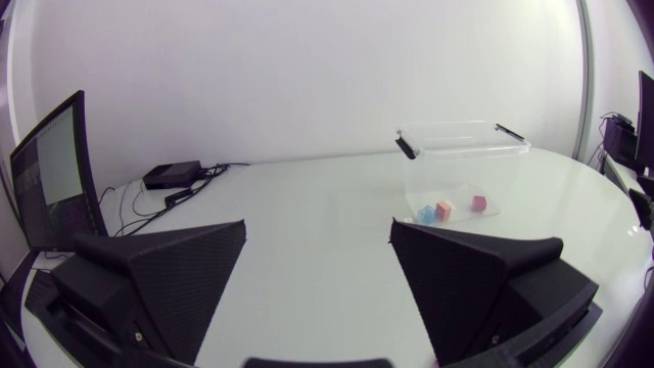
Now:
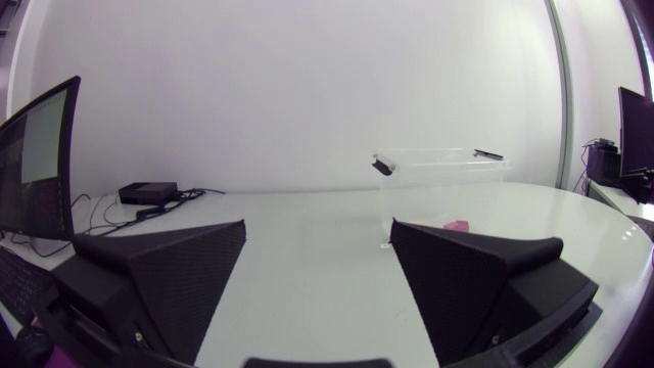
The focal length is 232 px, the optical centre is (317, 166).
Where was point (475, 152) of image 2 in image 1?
[496, 127]
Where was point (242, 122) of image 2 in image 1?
[259, 94]
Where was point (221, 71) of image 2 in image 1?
[230, 45]
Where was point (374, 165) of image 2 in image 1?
[397, 142]
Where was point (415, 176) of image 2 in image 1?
[438, 161]
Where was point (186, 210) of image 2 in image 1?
[212, 189]
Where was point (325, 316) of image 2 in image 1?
[355, 296]
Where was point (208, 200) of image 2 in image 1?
[233, 175]
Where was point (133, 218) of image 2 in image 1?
[162, 206]
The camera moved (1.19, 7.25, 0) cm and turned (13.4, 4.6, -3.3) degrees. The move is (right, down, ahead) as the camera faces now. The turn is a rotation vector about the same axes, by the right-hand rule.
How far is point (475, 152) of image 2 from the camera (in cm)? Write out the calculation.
Match in image 1: (496, 127)
Lens distortion: too large to triangulate
Depth ≈ 48.6 cm
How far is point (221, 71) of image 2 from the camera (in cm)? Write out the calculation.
Match in image 1: (230, 45)
Lens distortion: too large to triangulate
Depth ≈ 71.0 cm
